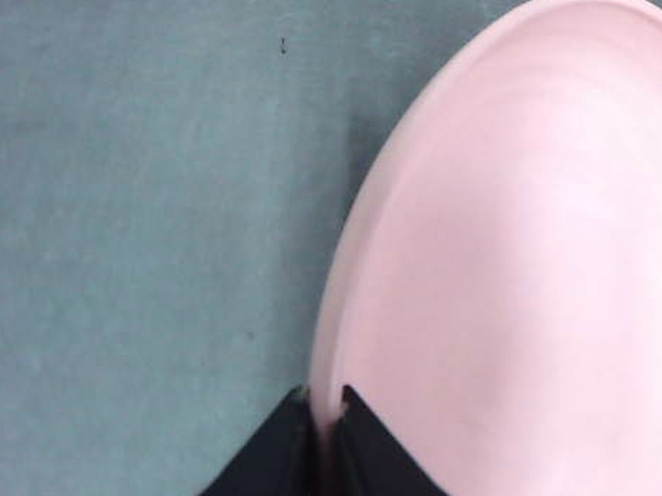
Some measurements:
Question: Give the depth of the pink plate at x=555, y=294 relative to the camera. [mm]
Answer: I'd estimate 180 millimeters.

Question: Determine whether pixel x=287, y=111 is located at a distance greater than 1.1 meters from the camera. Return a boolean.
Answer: False

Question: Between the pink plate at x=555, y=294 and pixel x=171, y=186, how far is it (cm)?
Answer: They're about 36.5 centimeters apart.

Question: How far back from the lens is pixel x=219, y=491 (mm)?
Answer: Roughly 85 millimeters.

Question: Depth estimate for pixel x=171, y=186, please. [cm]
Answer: Its depth is about 49.0 centimeters.

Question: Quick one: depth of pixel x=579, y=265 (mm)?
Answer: Looks like 184 millimeters.

